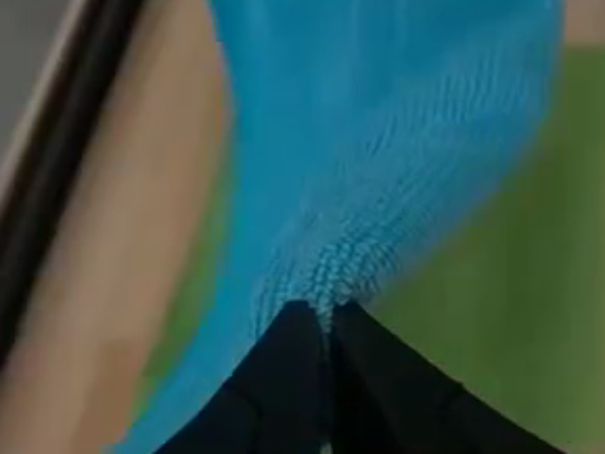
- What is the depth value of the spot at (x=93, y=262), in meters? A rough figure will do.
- around 0.24 meters
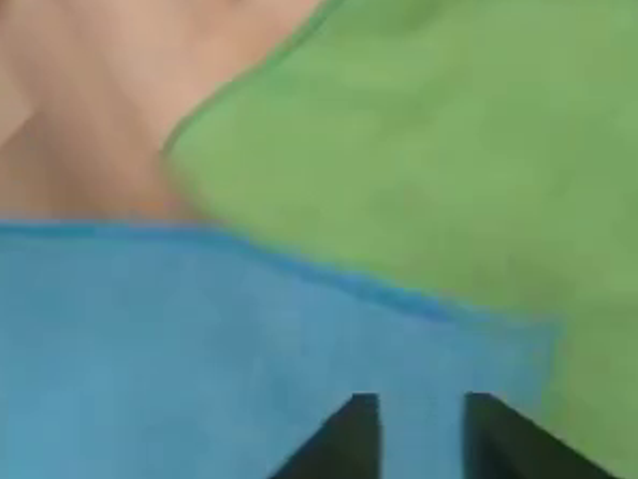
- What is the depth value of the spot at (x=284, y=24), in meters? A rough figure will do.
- around 0.28 meters
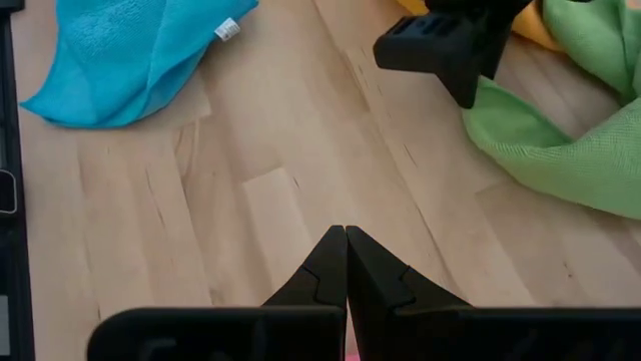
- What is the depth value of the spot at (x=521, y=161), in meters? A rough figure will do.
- around 0.25 meters
